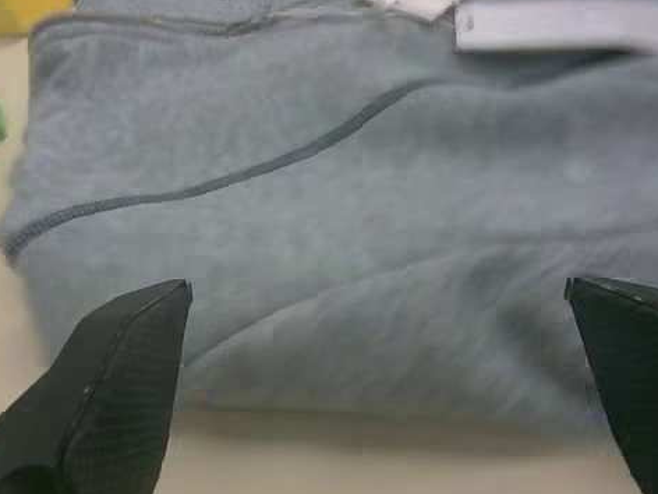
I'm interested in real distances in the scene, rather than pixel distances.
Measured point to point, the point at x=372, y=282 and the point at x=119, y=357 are 68 mm apart.
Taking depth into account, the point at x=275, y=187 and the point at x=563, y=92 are 93 mm apart.
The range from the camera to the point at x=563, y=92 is 168 mm.
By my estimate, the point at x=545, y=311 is 119 mm from the camera.
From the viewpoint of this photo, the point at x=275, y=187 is 179 mm away.
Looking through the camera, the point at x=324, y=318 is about 124 mm away.
